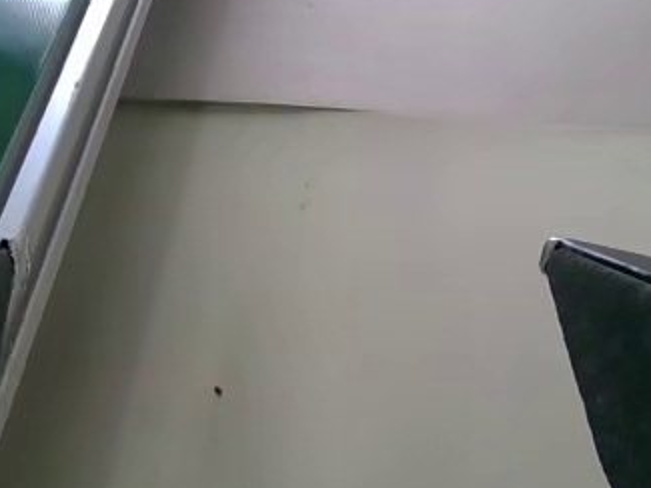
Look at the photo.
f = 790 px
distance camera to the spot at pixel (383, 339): 18.8 centimeters
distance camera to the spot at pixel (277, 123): 23.8 centimeters
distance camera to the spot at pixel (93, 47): 16.5 centimeters
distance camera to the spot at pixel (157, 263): 20.7 centimeters
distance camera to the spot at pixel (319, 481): 16.6 centimeters
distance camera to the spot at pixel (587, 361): 10.1 centimeters
